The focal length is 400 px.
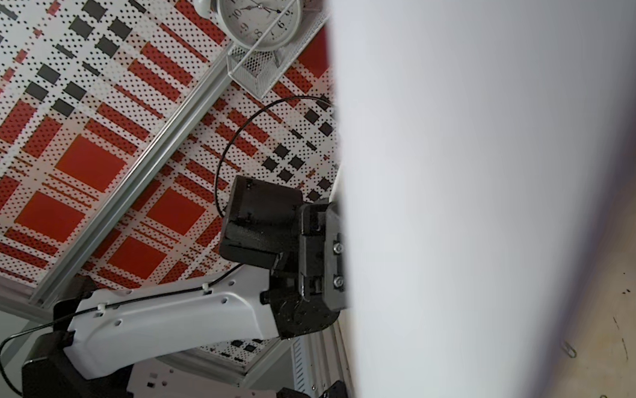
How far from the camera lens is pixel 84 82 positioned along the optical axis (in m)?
0.639

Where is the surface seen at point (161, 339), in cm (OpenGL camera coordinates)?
(-14.2, -12.4, -42.1)

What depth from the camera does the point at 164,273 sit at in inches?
32.66

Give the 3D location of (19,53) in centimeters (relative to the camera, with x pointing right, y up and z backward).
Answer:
(-38.7, 18.3, -61.3)

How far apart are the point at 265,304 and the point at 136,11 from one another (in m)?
0.435

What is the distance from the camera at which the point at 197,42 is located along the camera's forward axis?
2.051 ft

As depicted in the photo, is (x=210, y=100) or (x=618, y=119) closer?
(x=618, y=119)

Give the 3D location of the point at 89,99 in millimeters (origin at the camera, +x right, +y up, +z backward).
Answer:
(-321, 136, -652)

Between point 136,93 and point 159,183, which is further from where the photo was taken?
point 159,183

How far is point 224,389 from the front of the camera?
549mm

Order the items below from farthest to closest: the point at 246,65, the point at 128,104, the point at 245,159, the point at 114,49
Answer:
1. the point at 245,159
2. the point at 128,104
3. the point at 114,49
4. the point at 246,65

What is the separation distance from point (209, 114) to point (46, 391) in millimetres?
399

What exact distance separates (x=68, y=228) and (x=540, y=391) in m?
0.834

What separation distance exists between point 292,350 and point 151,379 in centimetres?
41.7

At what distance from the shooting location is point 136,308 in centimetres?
42.2

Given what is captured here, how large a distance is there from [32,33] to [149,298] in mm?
400

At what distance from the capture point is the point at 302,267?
0.326m

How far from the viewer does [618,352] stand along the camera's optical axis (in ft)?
1.309

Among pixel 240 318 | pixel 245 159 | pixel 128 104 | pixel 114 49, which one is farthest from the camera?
pixel 245 159

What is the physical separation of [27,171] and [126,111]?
0.566 ft

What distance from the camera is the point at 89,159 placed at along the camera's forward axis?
2.290ft

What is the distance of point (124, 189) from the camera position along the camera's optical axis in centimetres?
70.5
